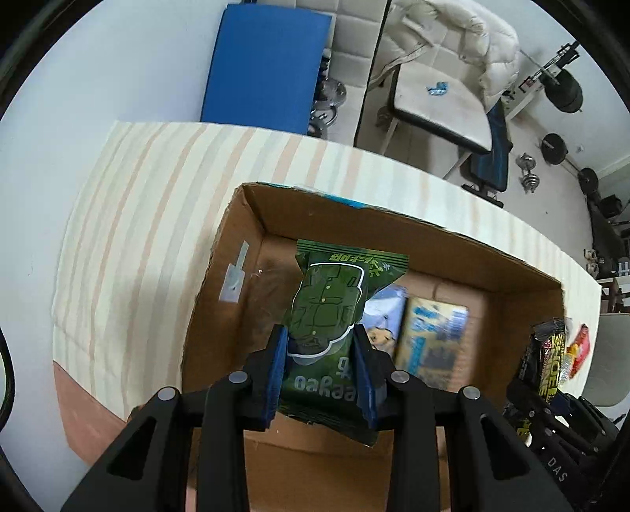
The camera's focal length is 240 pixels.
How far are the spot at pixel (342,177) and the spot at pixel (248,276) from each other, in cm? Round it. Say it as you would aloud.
Sixteen centimetres
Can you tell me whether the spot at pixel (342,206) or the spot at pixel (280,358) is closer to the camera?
The spot at pixel (280,358)
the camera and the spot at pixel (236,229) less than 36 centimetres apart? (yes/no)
Yes
